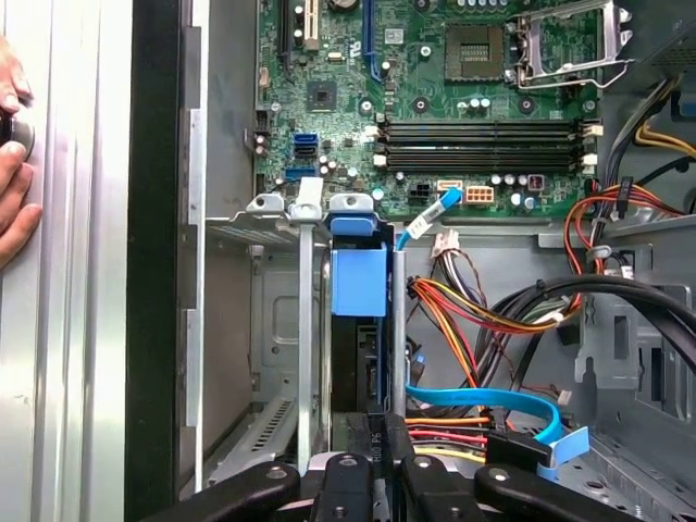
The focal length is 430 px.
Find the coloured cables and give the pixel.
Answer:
(468, 315)

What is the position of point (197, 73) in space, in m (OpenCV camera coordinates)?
(-0.058, -0.075, 0.166)

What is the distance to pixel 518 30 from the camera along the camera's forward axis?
306 millimetres

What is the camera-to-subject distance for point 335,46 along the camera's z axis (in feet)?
1.043

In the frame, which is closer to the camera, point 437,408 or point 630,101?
point 437,408

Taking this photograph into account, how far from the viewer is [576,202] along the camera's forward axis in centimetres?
30.4

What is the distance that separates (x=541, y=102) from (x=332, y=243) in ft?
0.734

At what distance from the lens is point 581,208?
0.943ft

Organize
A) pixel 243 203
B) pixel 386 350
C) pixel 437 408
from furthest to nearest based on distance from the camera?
1. pixel 243 203
2. pixel 437 408
3. pixel 386 350

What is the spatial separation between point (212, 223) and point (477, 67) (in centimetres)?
23.3

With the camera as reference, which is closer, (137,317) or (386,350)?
(137,317)

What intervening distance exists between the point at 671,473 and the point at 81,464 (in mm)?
410

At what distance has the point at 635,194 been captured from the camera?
267 millimetres

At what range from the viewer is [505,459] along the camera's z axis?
11.9cm

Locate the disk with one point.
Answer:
(359,281)

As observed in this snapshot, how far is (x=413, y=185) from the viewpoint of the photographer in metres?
0.301

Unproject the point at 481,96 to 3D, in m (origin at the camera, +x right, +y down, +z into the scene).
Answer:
(0.097, -0.124, 0.310)

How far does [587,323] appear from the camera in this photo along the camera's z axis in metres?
0.263

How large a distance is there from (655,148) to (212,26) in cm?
31.5
